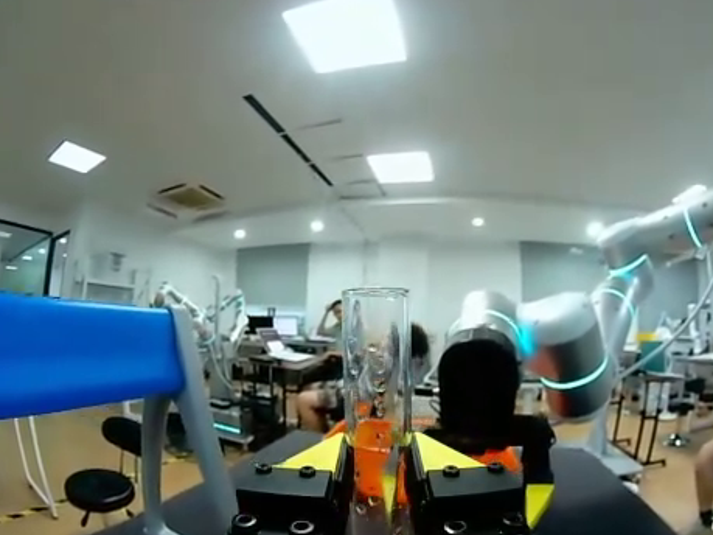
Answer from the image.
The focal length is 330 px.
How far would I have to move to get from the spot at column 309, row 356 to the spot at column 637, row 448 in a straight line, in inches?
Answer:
Close to 108.1 inches.
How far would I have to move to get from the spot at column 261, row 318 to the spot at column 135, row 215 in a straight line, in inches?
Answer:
Close to 113.2 inches.
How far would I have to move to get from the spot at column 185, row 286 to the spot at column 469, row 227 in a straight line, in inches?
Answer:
Close to 186.7 inches.
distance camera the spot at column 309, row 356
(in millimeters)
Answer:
Depth: 2659 millimeters.
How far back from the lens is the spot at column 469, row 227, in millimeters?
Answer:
4775 millimeters or so.
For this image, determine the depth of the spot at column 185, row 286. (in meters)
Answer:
That's 5.153 meters.
